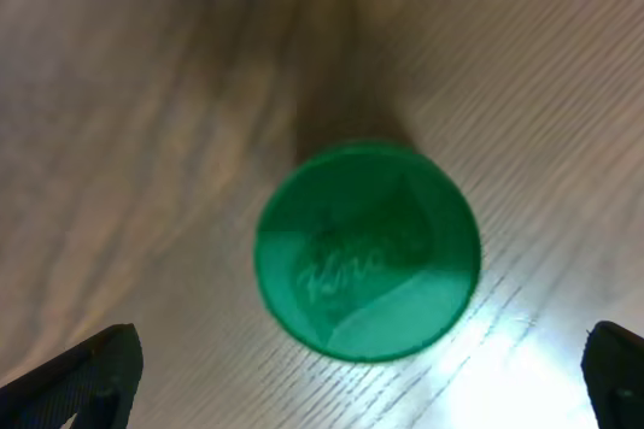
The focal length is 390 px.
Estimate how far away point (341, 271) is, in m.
0.111
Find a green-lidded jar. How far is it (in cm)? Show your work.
Location: (367, 254)
Endpoints: (289, 332), (446, 176)
Apparent size = sqrt((446 - 289)**2 + (332 - 176)**2) = 221 px
Actual size ~ 6.4 cm
Depth = focal length * actual size / apparent size = 390 * 6.4 / 221 = 11.3 cm
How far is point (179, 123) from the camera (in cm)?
18.5
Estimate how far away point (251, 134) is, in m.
0.185
